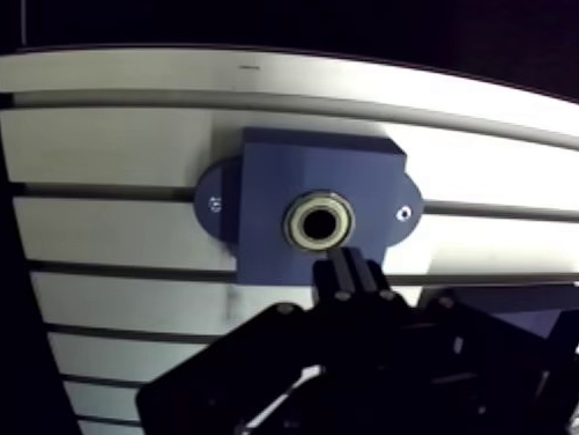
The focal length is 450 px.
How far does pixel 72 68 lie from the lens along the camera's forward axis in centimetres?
18.5

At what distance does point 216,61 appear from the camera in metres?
0.194

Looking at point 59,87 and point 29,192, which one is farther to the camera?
point 29,192

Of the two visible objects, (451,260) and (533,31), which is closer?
(533,31)

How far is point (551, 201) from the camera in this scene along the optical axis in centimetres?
24.9

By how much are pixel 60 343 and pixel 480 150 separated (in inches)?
11.39

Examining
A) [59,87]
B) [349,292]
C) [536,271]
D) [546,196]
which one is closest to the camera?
[349,292]

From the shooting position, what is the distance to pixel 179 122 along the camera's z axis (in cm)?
20.5

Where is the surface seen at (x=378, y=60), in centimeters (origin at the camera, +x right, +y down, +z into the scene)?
(4.4, -7.6, 20.3)

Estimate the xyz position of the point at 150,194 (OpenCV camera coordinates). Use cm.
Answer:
(-7.3, -1.2, 22.7)

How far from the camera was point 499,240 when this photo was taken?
0.258 metres

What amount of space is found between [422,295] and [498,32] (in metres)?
0.164

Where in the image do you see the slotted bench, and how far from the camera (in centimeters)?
[125,150], 20.8 centimeters

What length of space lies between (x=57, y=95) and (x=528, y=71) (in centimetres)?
25.1

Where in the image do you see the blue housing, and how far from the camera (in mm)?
[275, 174], 197 mm

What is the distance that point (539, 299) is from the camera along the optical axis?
263mm

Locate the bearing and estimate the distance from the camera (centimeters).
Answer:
(294, 222), 20.6 centimeters

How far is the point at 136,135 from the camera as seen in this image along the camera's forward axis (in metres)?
0.206

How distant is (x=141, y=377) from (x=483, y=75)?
0.287 meters

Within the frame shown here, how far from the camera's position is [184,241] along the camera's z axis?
0.773ft
